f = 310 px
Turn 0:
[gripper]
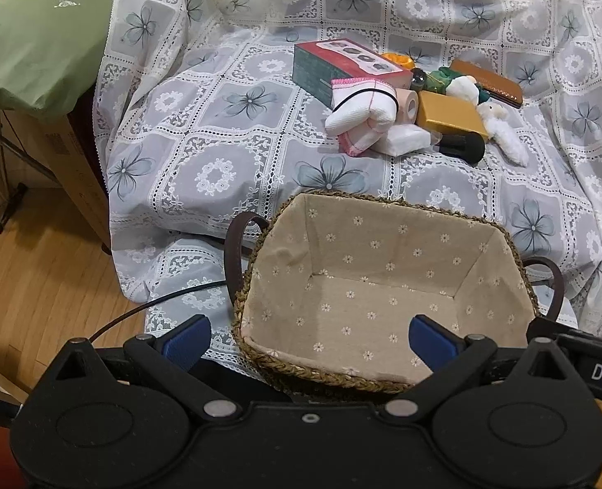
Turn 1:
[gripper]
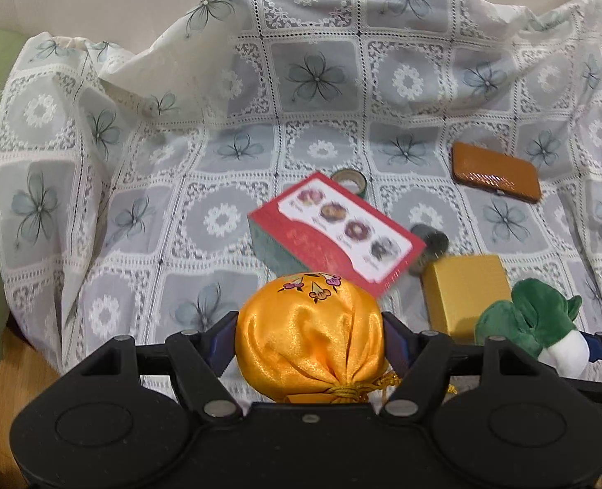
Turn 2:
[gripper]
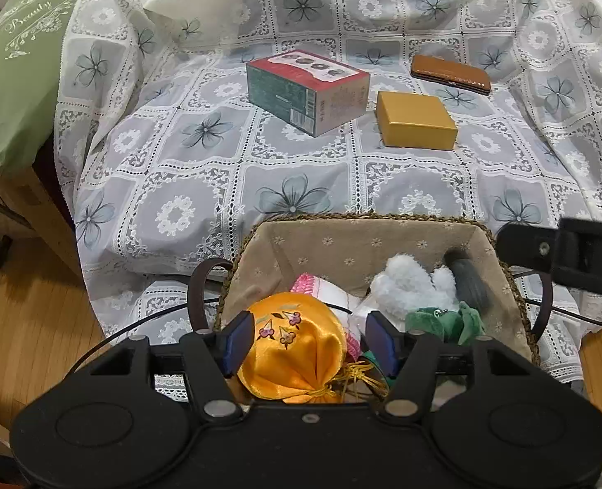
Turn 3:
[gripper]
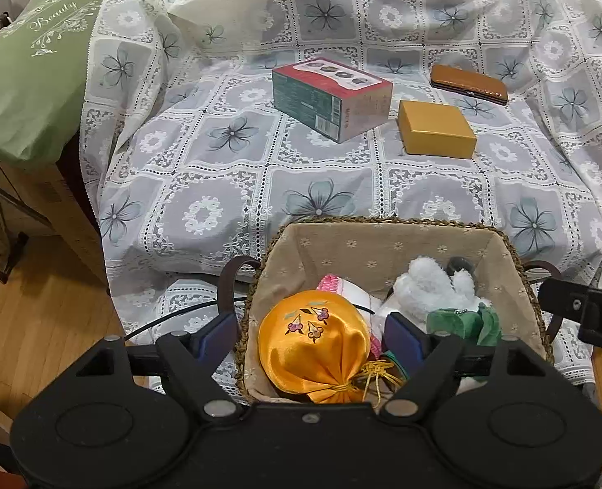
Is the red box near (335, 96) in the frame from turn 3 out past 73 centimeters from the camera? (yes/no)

no

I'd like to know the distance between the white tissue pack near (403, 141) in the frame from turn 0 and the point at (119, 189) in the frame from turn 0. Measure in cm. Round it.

33

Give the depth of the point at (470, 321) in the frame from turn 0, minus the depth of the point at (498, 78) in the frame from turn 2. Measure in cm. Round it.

-16

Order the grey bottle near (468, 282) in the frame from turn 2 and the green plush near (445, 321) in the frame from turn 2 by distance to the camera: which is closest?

green plush

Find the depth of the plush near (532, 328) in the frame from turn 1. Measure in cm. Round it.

15

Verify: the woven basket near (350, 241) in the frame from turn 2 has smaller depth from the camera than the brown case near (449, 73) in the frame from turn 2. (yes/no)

yes

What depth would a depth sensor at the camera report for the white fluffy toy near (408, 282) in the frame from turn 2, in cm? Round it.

24

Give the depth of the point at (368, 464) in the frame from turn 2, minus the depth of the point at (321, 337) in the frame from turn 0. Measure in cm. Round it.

-25

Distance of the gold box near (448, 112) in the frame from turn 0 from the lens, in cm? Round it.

34

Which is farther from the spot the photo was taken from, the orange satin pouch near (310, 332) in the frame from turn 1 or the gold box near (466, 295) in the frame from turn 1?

gold box

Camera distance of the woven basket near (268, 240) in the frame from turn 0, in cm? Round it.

26

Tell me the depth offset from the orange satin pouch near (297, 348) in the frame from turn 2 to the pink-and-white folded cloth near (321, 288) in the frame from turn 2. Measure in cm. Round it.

9

